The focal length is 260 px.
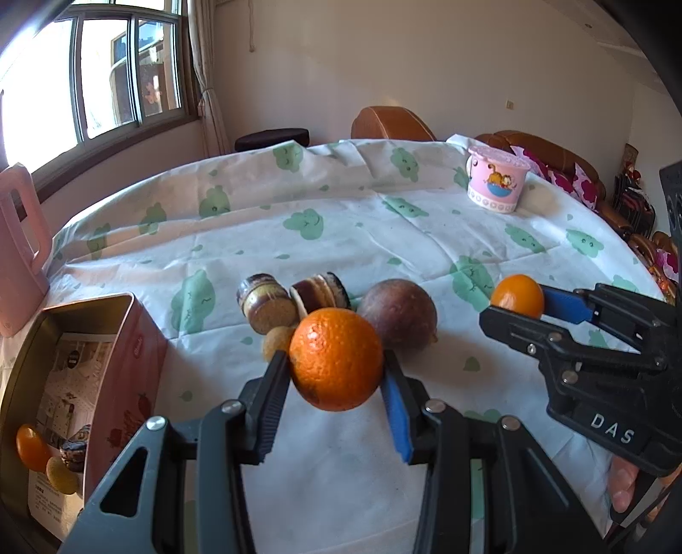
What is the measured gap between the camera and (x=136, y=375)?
0.117 m

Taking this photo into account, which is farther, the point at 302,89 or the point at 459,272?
the point at 302,89

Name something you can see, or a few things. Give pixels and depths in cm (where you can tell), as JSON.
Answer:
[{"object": "brown-purple round fruit", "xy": [399, 313], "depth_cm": 13.2}, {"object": "pink open tin", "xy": [124, 341], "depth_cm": 11.3}, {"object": "small tan ball", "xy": [275, 343]}]

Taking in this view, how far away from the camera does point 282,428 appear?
0.125 metres

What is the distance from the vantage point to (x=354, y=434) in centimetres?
12.2

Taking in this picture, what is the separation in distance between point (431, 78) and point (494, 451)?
266.6cm

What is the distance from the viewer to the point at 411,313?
132 mm

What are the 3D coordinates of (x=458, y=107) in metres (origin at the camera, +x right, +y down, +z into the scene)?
(1.178, -1.749, 1.797)

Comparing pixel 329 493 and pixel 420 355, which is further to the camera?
pixel 420 355

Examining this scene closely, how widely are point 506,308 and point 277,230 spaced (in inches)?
9.12

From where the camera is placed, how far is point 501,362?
0.147 m

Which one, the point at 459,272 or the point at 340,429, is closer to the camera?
the point at 340,429

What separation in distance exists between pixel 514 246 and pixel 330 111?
7.537 ft

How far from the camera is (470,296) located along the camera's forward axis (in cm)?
19.2

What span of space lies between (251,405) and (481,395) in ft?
0.435

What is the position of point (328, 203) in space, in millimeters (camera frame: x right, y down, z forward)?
(-6, -111, 315)

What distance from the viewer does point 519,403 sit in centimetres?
12.3

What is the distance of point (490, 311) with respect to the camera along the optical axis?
0.119 meters
